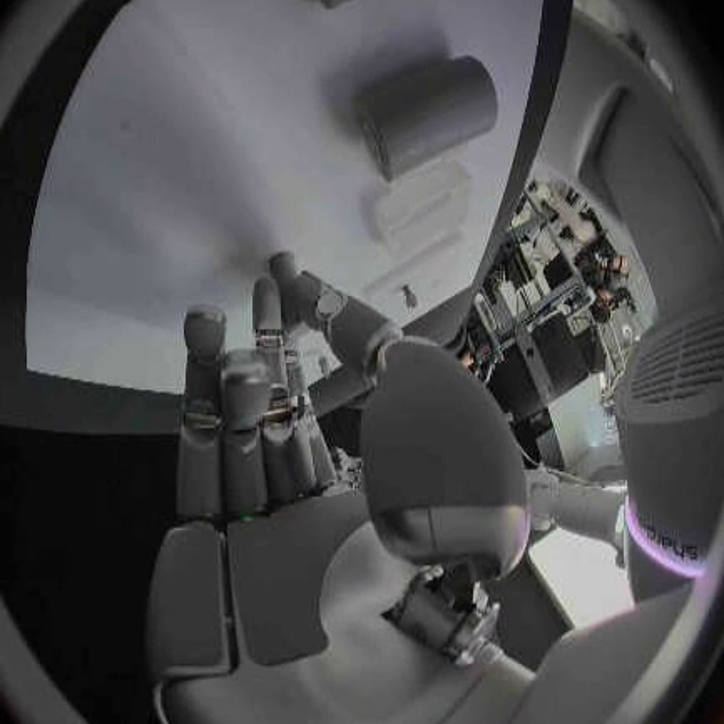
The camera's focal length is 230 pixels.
range to the spot at 156,219: 6.6 cm
the spot at 428,213 distance from lens: 16.2 cm
the spot at 433,268 distance from viewpoint: 23.5 cm
closer to viewer the spot at 193,152 vs the spot at 346,189: The spot at 193,152
camera depth of the spot at 355,266: 18.2 cm
the spot at 462,290 depth estimate: 35.0 cm
estimated 3D distance, the spot at 433,268 to the spot at 428,213: 7.8 cm
range the spot at 156,219 to the spot at 355,266: 14.5 cm
